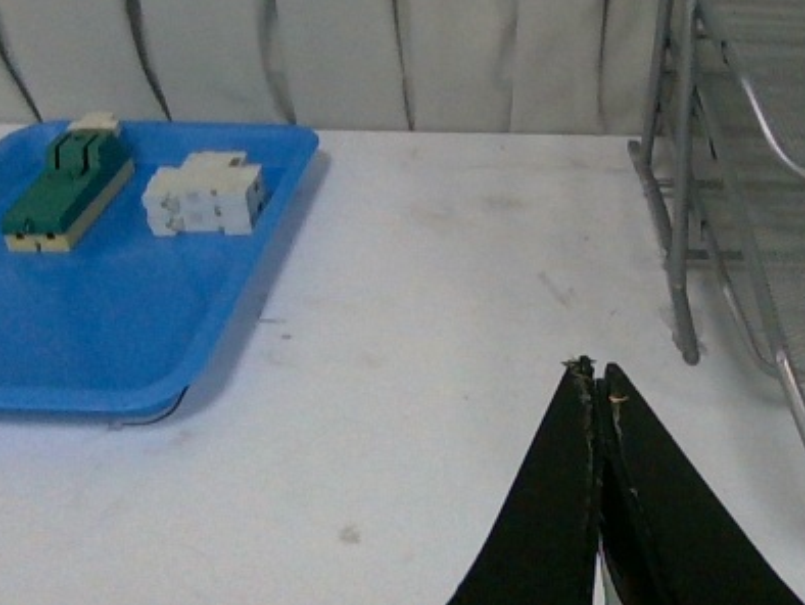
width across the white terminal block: 8.3 centimeters
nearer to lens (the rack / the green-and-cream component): the rack
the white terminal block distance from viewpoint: 58.0 centimeters
